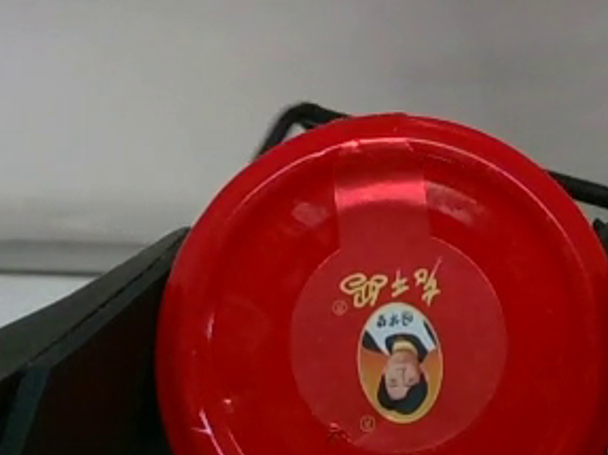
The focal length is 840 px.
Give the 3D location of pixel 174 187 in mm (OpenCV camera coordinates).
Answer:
(-75, -25, 511)

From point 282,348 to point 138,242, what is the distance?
0.45 meters

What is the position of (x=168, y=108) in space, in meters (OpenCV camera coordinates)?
(-0.071, -0.064, 0.456)

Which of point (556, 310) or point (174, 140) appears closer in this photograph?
point (556, 310)

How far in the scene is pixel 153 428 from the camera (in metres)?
0.12

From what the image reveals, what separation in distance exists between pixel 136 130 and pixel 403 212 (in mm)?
377

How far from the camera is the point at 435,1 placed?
0.34m

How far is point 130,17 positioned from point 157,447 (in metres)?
0.32

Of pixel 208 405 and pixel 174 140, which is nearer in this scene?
pixel 208 405

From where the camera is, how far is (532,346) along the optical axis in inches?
4.43

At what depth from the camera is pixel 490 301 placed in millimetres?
115

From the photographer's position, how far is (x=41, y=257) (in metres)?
0.58

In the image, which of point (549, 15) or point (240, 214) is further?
point (549, 15)

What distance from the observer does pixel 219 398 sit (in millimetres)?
116

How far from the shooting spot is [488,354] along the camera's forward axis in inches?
4.48

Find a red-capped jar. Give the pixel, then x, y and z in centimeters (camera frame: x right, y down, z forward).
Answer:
[390, 352], at (1.2, 1.7, 11.6)

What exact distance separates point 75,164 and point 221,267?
0.43 metres

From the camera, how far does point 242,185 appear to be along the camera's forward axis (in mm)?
123
